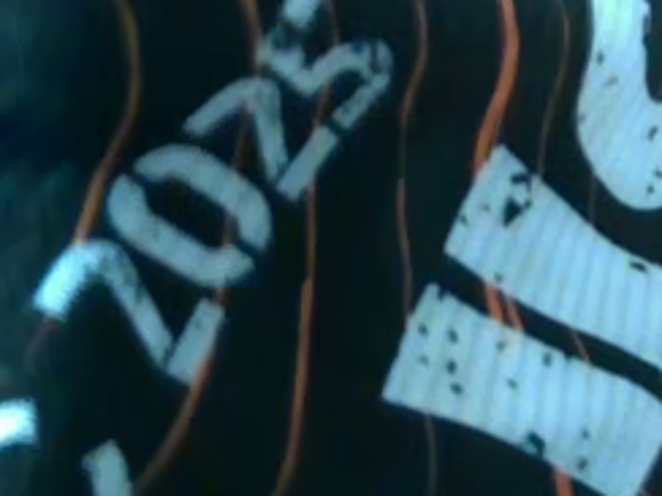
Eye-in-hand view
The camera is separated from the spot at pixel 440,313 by 7.3 cm.
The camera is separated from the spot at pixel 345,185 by 7.0 cm.
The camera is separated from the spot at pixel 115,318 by 6.1 cm.
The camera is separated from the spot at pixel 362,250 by 7.0 cm.
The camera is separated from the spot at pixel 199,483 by 6.4 cm.
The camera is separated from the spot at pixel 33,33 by 6.0 cm.
